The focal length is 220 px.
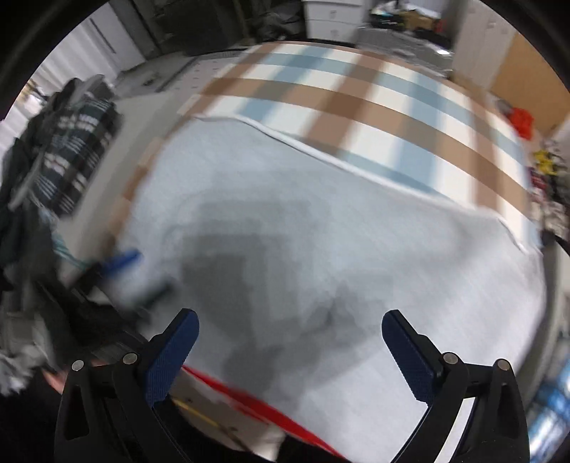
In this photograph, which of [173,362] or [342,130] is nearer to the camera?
[173,362]

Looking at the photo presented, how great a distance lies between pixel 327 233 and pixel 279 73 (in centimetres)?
33.0

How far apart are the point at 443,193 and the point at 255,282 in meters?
0.238

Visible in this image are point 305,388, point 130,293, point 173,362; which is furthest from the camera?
point 130,293

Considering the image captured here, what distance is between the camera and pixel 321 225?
0.221 meters

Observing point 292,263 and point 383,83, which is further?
point 383,83

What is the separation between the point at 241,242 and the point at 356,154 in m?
0.169

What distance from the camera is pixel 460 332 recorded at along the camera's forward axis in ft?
0.558

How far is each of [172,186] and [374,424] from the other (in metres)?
0.374

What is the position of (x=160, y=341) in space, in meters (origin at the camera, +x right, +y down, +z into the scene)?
(-0.059, 0.043, 0.079)

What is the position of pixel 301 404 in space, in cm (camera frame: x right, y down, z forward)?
(0.9, 15.7, 17.8)

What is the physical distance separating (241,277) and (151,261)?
130 mm

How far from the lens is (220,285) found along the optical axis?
0.220 m

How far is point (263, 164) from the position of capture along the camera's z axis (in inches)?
9.66

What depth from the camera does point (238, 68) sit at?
0.348 m

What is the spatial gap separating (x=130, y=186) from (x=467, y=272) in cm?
49.1

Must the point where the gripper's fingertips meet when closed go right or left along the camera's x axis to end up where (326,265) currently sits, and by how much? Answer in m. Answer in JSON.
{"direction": "right", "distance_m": 0.032}

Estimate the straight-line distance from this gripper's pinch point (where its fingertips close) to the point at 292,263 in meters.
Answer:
0.089

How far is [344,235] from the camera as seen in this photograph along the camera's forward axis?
21.5 centimetres

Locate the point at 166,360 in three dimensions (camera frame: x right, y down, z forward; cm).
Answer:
(-5.4, 4.9, 7.4)

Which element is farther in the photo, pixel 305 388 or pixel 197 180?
pixel 197 180

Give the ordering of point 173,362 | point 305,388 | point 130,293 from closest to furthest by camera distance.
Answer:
point 173,362 < point 305,388 < point 130,293

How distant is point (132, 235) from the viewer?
254mm

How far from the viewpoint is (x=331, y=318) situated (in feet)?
0.649

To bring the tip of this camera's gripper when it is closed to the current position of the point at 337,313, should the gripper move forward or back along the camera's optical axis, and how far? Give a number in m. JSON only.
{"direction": "forward", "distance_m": 0.069}

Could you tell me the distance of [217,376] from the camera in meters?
0.195

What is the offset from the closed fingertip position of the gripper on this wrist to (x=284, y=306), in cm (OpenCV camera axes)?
(-0.8, 2.2, 7.7)
